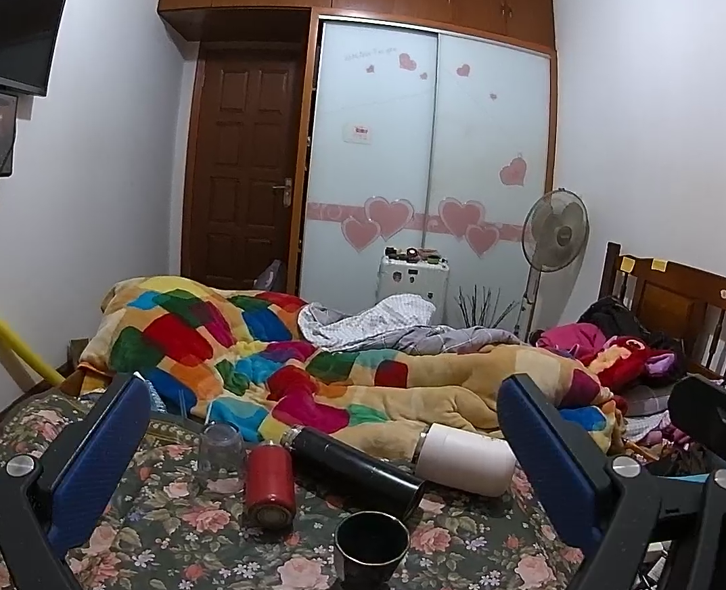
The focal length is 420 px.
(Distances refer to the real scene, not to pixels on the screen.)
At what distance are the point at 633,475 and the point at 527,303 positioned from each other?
90.09 inches

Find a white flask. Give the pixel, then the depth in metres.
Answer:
(466, 457), 0.519 metres

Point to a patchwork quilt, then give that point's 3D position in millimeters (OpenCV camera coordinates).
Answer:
(256, 358), at (-281, 173, 1080)

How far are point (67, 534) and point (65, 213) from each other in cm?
195.4

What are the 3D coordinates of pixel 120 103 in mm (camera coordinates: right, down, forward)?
(-1311, -1030, 1806)

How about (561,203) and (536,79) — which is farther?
(536,79)

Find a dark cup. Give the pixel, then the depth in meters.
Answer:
[369,551], 0.387 meters

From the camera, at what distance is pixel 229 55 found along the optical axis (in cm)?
261.2

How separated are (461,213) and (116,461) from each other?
8.037ft

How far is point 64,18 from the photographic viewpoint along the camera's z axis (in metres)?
1.105

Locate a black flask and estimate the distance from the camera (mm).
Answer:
(358,470), 498 mm

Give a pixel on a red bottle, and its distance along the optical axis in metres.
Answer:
[268,484], 0.452 metres

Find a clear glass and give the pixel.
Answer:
[219, 443]

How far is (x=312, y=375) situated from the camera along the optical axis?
104.2 centimetres

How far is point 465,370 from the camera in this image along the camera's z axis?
0.970 m

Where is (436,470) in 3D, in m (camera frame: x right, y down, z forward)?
(0.103, 0.240, 0.528)

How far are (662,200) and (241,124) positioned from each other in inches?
105.26

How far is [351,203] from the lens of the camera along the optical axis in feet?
7.726

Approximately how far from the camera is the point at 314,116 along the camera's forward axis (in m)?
2.218

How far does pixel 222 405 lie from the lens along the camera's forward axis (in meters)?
0.810

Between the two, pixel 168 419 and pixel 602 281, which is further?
pixel 602 281

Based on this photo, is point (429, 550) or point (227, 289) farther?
point (227, 289)

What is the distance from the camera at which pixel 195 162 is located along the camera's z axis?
2781mm
